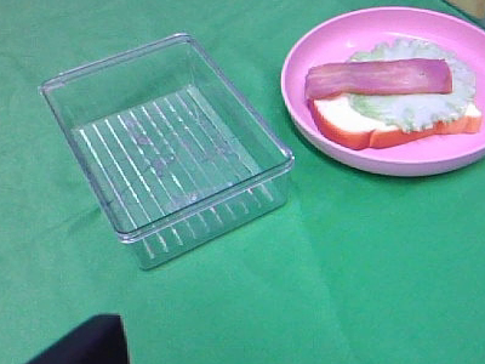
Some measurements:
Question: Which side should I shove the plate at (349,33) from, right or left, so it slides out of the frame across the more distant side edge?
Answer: right

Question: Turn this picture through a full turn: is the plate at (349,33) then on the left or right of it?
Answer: right

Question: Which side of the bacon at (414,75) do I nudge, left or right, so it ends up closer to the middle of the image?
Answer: right

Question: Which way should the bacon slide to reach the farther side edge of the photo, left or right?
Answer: left

